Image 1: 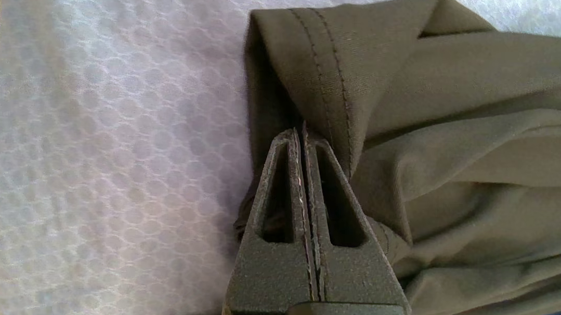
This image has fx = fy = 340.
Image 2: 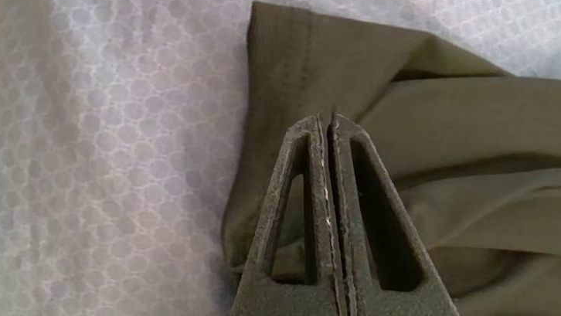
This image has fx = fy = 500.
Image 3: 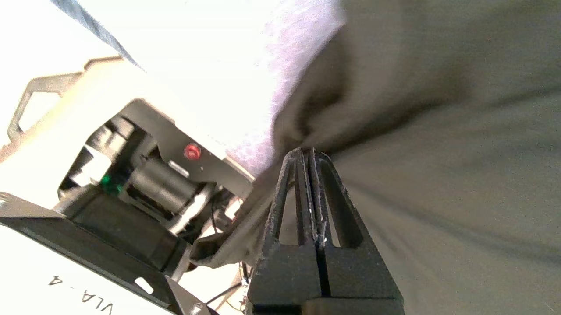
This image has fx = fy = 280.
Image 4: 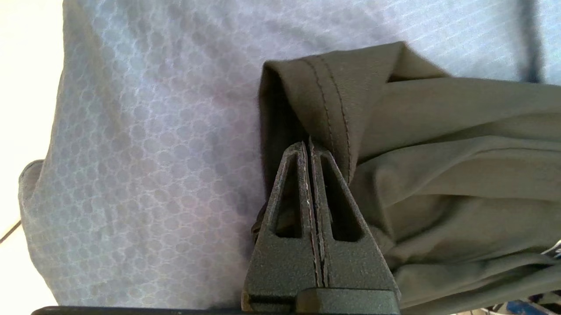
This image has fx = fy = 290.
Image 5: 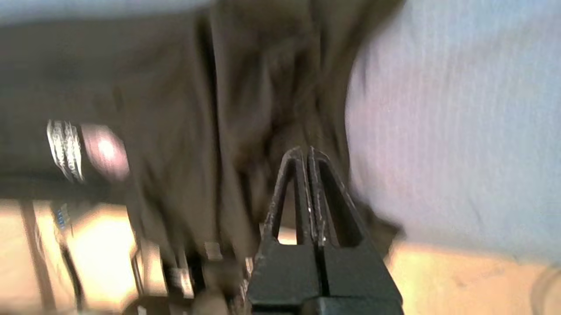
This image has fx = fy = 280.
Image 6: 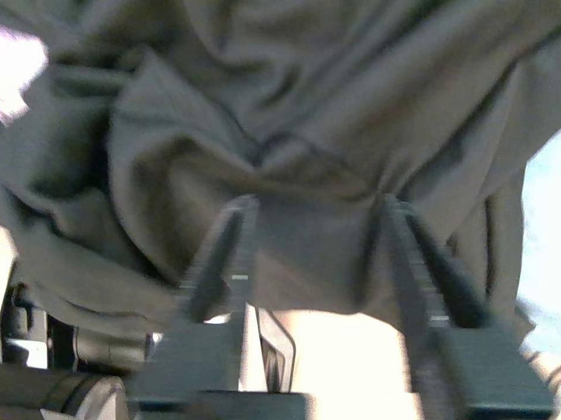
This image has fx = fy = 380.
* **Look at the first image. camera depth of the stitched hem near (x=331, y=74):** 11.2 cm
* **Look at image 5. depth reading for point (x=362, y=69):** 19.5 cm
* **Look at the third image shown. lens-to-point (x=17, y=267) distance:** 25.1 cm
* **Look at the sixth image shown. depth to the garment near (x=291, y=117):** 14.6 cm
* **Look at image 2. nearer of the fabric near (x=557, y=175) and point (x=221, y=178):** Point (x=221, y=178)
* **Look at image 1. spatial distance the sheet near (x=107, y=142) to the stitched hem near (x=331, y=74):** 8.4 cm
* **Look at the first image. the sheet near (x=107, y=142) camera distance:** 12.1 cm
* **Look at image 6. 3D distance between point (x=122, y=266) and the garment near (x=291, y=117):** 8.5 cm
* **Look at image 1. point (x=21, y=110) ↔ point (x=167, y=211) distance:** 7.0 cm
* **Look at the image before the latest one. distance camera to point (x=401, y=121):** 20.0 cm
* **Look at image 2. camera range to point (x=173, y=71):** 18.4 cm
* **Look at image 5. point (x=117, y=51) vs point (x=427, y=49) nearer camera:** Point (x=427, y=49)
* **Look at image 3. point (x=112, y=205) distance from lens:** 39.3 cm
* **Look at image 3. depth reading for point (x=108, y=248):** 31.4 cm
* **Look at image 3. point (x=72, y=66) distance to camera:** 52.1 cm
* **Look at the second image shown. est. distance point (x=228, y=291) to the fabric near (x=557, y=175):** 14.9 cm
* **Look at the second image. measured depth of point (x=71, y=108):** 17.8 cm
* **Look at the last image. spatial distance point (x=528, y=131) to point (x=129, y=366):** 69.9 cm
